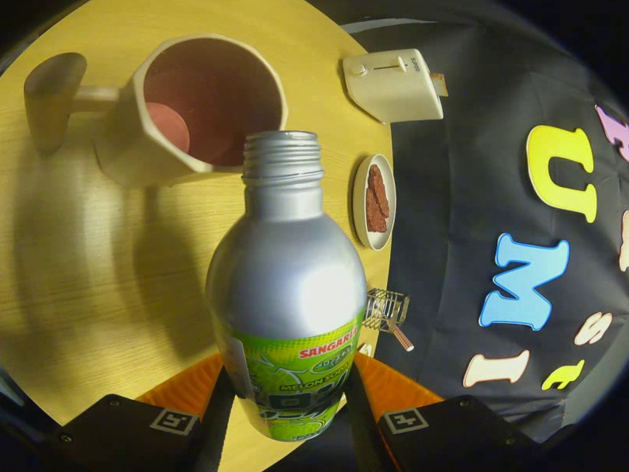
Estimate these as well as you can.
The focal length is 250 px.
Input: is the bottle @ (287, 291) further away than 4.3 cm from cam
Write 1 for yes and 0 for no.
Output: 1
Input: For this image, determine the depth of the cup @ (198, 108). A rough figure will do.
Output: 15 cm.
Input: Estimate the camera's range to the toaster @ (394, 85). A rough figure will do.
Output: 36 cm.
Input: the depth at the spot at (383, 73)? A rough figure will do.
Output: 35 cm.
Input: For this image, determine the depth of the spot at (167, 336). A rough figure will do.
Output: 18 cm.
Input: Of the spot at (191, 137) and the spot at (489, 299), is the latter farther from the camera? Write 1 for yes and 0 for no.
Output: 1
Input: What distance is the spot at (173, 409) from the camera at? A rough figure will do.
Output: 6 cm.
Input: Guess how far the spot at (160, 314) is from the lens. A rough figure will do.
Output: 18 cm.
